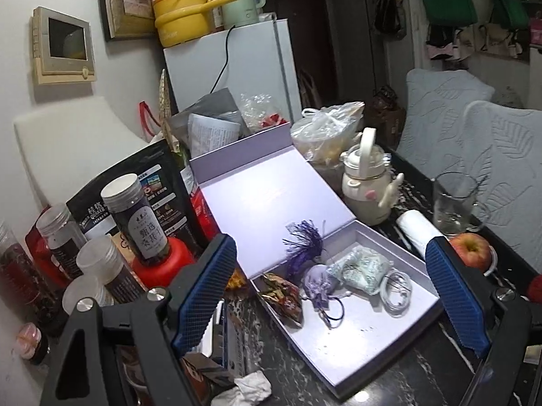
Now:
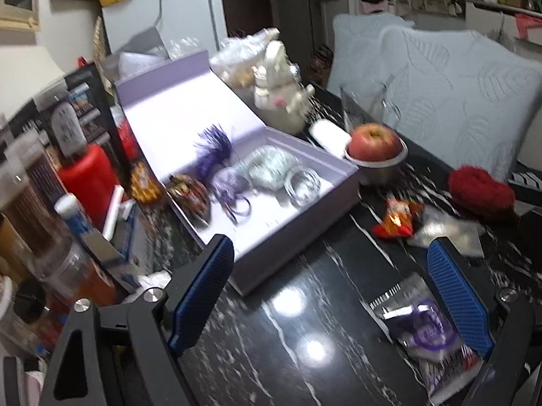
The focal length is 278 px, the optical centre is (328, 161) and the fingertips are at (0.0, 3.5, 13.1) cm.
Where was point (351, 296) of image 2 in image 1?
[436, 401]
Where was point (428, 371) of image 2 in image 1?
out of view
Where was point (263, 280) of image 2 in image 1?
[359, 385]
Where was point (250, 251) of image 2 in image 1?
[356, 371]
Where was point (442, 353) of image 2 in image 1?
out of view
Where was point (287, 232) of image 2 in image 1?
[388, 351]
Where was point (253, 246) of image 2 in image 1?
[359, 367]
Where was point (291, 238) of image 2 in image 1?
[390, 352]
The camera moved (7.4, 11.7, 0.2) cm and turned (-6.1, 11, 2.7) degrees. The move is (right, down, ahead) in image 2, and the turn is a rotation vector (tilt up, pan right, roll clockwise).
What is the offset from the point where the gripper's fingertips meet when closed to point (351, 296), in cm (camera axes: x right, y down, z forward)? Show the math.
In image 1: (436, 401)
Lens distortion: too large to triangulate
Depth by eye: about 27.6 cm
Right of the camera: about 2.6 cm
Down from the camera: about 14.7 cm
From the fingertips = (right, down, depth) - fingertips = (2.6, 14.7, 27.6) - (0.0, 3.5, 13.1) = (2.6, 11.2, 14.5) cm
Is that point where the fingertips would close? no
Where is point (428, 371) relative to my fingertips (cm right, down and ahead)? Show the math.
In image 1: out of view, so can't triangulate
Depth by eye: about 18.0 cm
Right of the camera: about 8.8 cm
Down from the camera: about 18.4 cm
From the fingertips = (right, down, depth) - fingertips = (8.8, 18.4, 18.0) - (0.0, 3.5, 13.1) = (8.8, 14.9, 4.9) cm
Is that point where the fingertips would close? no
